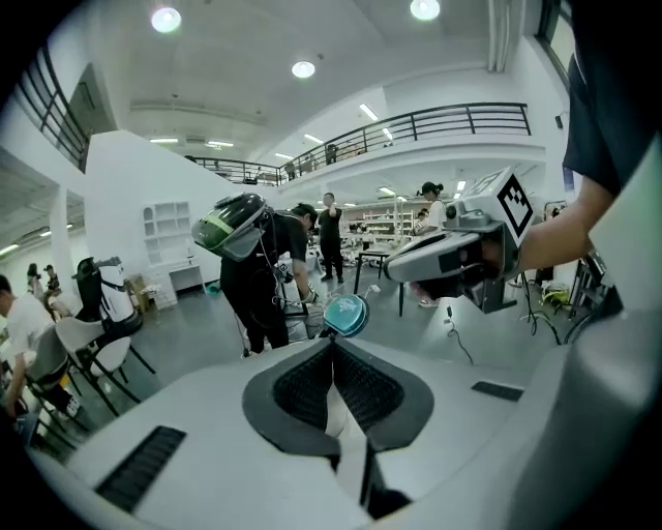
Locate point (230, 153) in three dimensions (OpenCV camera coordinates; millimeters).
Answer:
(-5810, -6327, 7020)

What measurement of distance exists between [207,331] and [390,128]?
6149mm

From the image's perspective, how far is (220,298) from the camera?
2.811 meters

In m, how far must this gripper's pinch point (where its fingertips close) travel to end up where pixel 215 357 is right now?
2.007

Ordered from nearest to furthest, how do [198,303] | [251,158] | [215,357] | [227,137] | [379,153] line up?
[215,357] < [198,303] < [379,153] < [227,137] < [251,158]

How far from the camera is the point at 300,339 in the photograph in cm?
166.0

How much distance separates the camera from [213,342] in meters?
1.573

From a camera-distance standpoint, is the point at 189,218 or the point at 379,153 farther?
the point at 379,153

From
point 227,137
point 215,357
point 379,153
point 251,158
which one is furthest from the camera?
point 251,158

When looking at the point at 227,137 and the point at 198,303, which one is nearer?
the point at 198,303

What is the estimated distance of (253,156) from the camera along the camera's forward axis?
7.807 metres

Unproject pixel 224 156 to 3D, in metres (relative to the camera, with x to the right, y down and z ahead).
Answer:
(-6.102, -6.141, 6.975)

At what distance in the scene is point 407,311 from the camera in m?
2.110

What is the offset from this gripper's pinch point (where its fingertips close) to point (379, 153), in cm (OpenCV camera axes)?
(125.2, -293.1, 341.8)

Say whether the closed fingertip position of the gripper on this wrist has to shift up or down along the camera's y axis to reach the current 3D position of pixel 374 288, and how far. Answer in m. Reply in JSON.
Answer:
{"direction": "down", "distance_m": 0.419}

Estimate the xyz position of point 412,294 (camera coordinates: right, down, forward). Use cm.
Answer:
(144.2, 55.6, 257.7)

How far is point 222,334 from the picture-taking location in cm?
172.3

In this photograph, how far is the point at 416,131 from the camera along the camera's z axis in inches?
121.16

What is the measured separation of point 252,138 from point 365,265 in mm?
8628

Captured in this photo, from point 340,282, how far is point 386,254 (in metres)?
1.775

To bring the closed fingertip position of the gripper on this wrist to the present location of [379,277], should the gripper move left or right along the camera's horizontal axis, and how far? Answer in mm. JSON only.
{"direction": "right", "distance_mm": 1064}

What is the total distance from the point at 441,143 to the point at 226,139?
936.1cm

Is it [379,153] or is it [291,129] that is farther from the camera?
[291,129]

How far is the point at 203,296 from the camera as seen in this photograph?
288.8cm

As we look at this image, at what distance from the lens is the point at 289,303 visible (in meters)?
2.501

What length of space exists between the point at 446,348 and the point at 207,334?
9.485ft

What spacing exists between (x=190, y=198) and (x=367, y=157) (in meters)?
4.579
